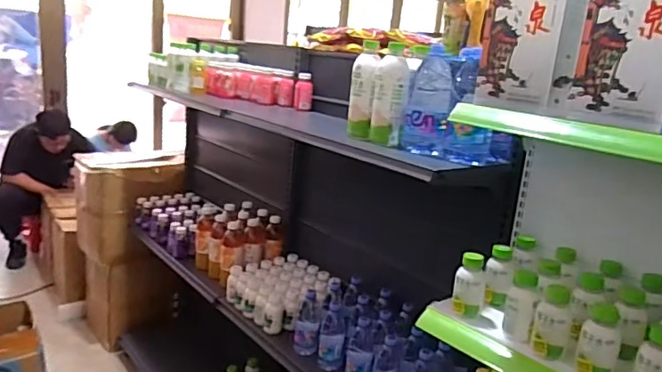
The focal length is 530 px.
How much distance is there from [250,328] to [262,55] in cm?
123.5

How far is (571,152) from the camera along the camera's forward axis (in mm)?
1176

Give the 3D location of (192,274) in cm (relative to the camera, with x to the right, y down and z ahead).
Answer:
(-59.1, 37.8, 226.4)

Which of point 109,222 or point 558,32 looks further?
point 109,222

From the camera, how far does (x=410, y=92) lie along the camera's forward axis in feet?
4.215

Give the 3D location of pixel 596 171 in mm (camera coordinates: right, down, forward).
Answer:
(579, -32, 1155)

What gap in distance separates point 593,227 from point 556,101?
0.386 metres

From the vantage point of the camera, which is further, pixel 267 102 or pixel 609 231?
pixel 267 102

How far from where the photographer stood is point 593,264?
1.141 meters

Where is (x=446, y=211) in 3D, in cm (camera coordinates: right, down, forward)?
(32.7, 7.2, 150.3)

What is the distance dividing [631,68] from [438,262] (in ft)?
2.741

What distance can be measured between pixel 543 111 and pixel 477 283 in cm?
36.0

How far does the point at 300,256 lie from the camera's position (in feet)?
6.818

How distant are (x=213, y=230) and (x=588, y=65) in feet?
5.172

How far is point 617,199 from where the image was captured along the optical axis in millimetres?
1141

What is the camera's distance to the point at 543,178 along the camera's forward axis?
4.033ft

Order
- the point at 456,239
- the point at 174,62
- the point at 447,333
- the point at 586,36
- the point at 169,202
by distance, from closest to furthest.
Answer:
the point at 586,36 → the point at 447,333 → the point at 456,239 → the point at 174,62 → the point at 169,202

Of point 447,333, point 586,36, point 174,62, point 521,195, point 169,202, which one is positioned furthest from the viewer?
point 169,202

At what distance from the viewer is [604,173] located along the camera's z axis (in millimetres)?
1148

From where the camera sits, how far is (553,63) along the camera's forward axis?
34.84 inches

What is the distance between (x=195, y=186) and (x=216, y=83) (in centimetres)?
81.5

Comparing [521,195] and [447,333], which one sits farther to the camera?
[521,195]

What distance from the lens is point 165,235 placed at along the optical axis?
7.949ft
